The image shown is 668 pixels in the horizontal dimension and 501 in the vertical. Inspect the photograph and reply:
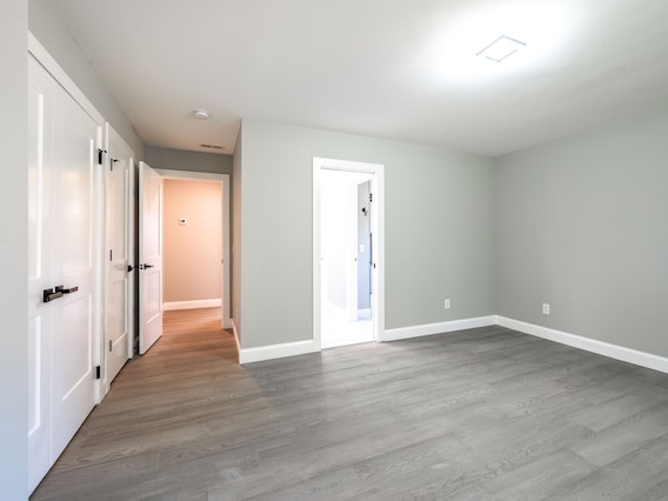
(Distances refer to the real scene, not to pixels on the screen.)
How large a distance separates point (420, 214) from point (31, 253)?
3725 millimetres

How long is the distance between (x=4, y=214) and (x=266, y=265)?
2.24 m

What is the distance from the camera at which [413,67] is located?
7.35ft

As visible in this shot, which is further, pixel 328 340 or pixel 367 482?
pixel 328 340

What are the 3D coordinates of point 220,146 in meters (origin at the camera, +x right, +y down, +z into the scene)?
(-1.54, -1.43, 4.20)

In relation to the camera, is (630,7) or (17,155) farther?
(630,7)

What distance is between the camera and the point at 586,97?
2.61m

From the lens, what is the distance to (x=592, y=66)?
216cm

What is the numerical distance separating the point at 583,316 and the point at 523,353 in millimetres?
881

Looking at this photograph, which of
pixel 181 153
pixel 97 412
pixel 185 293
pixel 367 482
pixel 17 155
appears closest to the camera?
pixel 17 155

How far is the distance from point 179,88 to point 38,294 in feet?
6.29

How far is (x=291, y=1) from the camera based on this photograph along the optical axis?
5.46ft

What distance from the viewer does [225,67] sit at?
7.60 ft

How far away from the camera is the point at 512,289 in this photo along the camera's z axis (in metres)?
4.33

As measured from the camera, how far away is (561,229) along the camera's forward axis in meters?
3.71

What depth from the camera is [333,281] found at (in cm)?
623

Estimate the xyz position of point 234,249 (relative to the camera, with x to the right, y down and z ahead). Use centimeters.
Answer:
(-132, -1, 409)

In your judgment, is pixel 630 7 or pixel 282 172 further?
pixel 282 172

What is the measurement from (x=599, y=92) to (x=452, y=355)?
2828 mm

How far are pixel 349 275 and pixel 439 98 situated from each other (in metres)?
3.14

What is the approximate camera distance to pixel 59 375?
185cm

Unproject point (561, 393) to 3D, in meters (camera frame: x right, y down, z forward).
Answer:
(1.91, 1.20, 2.47)

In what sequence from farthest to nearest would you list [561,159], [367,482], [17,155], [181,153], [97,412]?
1. [181,153]
2. [561,159]
3. [97,412]
4. [367,482]
5. [17,155]
